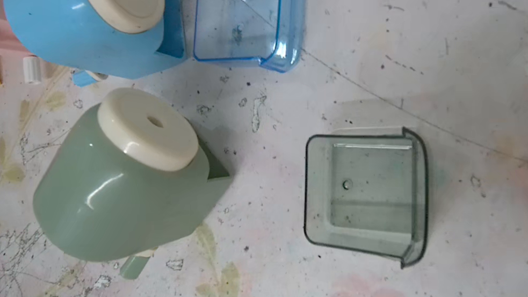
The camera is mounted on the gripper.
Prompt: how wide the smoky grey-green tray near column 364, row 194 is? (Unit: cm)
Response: The smoky grey-green tray near column 364, row 194: about 6.6 centimetres.

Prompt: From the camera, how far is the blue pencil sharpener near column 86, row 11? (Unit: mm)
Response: Depth: 177 millimetres.

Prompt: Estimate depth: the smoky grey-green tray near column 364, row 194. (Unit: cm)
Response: Maybe 19.3 centimetres.

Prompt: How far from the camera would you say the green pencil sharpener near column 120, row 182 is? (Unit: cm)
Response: It's roughly 15.8 centimetres from the lens.

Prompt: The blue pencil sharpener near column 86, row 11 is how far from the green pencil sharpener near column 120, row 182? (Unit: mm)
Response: I'd say 82 millimetres.

